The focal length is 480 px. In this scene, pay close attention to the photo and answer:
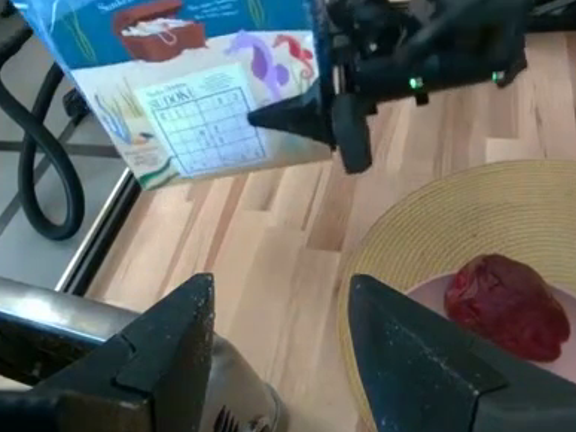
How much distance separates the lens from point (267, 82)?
1.275 ft

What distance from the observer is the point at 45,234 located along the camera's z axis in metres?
1.861

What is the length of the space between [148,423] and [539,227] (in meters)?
0.508

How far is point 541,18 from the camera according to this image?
2.205 ft

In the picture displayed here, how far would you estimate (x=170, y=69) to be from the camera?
374 millimetres

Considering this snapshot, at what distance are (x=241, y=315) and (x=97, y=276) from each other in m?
0.194

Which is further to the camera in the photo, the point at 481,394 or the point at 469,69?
the point at 469,69

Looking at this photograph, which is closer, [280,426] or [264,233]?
[280,426]

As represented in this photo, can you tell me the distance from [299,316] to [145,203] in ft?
0.884

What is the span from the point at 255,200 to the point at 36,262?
5.289 ft

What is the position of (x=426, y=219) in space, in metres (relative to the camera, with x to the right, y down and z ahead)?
(0.143, 0.004, 0.519)

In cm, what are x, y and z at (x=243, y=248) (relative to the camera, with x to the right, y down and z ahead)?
(-5.2, 3.6, 54.4)

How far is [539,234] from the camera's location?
48.5cm

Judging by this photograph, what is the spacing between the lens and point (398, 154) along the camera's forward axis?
59.0 cm

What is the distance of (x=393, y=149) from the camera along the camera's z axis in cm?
59.4

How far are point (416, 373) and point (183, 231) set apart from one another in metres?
0.521

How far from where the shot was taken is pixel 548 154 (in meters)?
0.547

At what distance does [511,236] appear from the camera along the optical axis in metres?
0.489

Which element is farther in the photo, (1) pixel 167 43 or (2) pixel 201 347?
(1) pixel 167 43

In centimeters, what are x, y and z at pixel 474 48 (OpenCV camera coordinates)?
(13.0, -11.8, 35.1)

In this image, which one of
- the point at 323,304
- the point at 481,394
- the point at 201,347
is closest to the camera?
the point at 481,394

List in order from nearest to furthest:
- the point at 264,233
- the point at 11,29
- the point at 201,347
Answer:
the point at 201,347
the point at 264,233
the point at 11,29

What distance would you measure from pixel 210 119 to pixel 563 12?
52.9 cm
